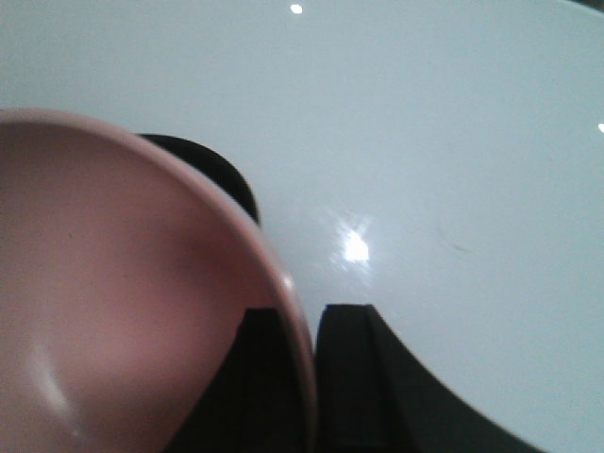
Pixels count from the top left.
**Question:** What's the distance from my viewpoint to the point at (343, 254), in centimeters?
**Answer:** 37.5

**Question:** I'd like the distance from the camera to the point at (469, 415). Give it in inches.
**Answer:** 3.0

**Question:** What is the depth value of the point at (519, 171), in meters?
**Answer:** 0.426

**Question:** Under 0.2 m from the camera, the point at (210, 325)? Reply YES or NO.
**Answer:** YES.

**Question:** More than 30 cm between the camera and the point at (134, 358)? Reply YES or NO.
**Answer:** NO.

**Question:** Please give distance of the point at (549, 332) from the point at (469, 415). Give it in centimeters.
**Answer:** 31.3

